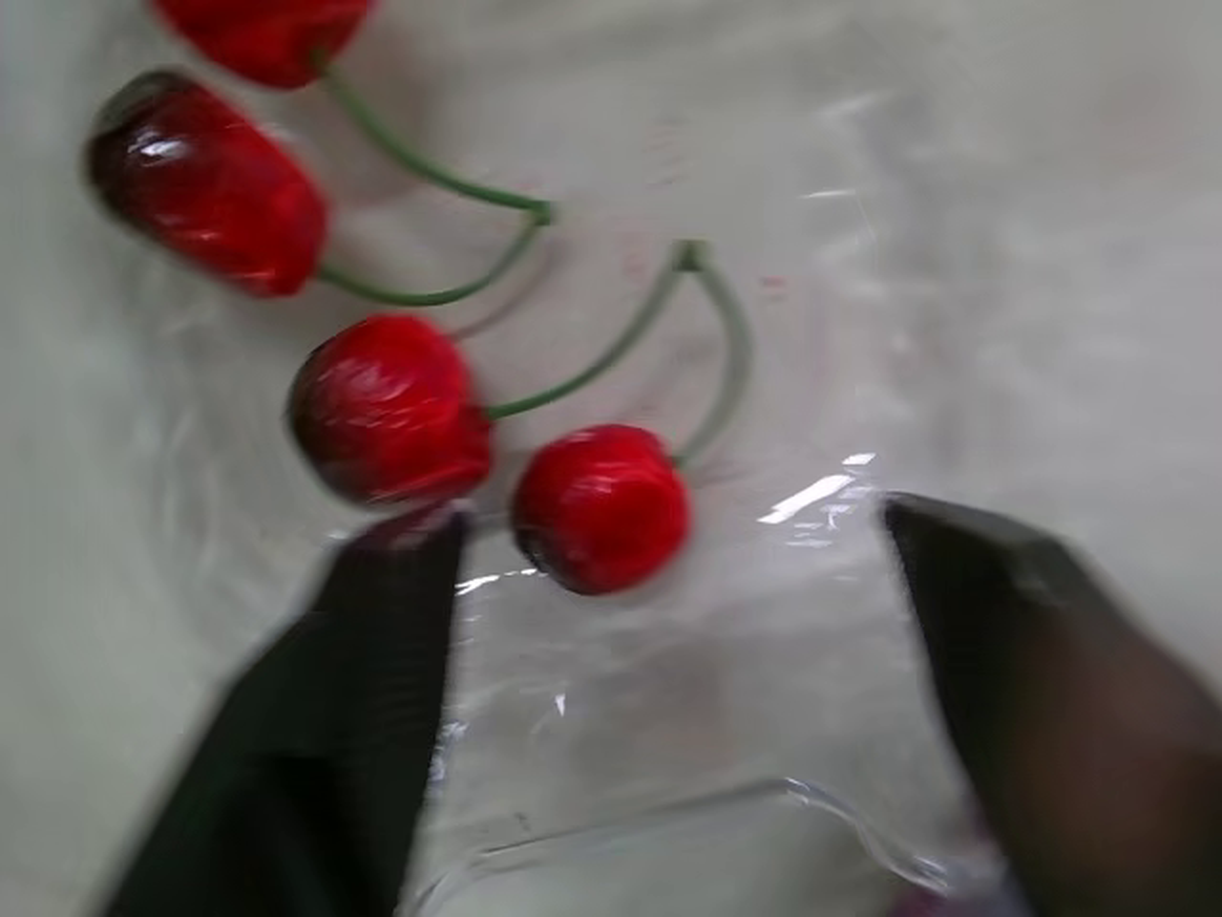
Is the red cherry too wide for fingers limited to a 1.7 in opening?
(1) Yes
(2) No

2

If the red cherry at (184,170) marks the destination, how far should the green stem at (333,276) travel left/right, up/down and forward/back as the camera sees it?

Left by 0.5 in; up by 0.4 in; back by 0.9 in

